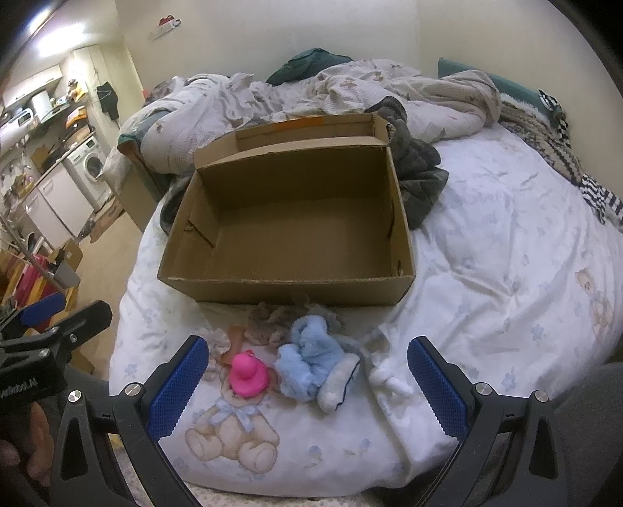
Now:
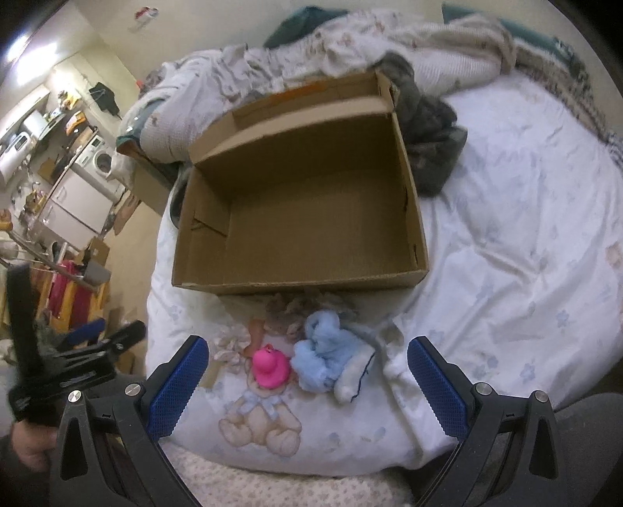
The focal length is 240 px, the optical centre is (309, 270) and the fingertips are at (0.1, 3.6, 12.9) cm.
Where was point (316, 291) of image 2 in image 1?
[305, 296]
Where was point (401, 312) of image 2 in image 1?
[386, 323]
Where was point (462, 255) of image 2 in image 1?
[440, 279]
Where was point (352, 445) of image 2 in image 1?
[335, 459]
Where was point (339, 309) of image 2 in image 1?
[325, 317]
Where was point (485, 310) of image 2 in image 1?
[463, 326]
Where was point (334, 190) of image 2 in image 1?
[324, 213]
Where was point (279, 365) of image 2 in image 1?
[259, 372]
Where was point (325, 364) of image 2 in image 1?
[310, 369]
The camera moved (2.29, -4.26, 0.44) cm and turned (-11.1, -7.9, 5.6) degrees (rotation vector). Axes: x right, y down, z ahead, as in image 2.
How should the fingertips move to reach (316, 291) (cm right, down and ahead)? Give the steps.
Same point in image 1: (305, 296)
Lens distortion: small
Without the rotation = (305, 296) rotated by (11.1, 7.9, -5.6) degrees = (339, 248)
Disparity in y = 248 − 291 = -43 px
Pixels from centre = 248 − 270 = -22 px
Depth = (focal length × move down − pixels from centre × move ahead) ÷ disparity = (240 × (-4.26) − (-22) × 0.44) ÷ (-43) = (-1022.4 − (-9.68)) ÷ (-43) = -1012.72 ÷ (-43) = 23.6 cm
Right of the camera = (x − centre x) × depth ÷ focal length = (316 − 309) × 23.6 ÷ 240 = 0.7 cm
Down from the camera = (y − centre y) × depth ÷ focal length = (291 − 270) × 23.6 ÷ 240 = 2.1 cm
Offset = (right, down, depth) − fingertips = (0.7, 2.1, 23.6) − (0.1, 3.6, 12.9) = (0.6, -1.5, 10.7) cm
Would closing now pinch that exact spot? no
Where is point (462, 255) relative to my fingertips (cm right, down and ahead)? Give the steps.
Same point in image 1: (440, 279)
Lens distortion: large, but it mostly cancels out here
Without the rotation = (440, 279) rotated by (11.1, 7.9, -5.6) degrees = (488, 215)
Disparity in y = 215 − 255 = -40 px
Pixels from centre = 215 − 270 = -55 px
Depth = (focal length × move down − pixels from centre × move ahead) ÷ disparity = (240 × (-4.26) − (-55) × 0.44) ÷ (-40) = (-1022.4 − (-24.2)) ÷ (-40) = -998.2 ÷ (-40) = 25.0 cm
Right of the camera ≈ 18.7 cm
Down from the camera ≈ -1.8 cm
Offset = (right, down, depth) − fingertips = (18.7, -1.8, 25.0) − (0.1, 3.6, 12.9) = (18.6, -5.4, 12.1) cm
Would closing now pinch that exact spot? no
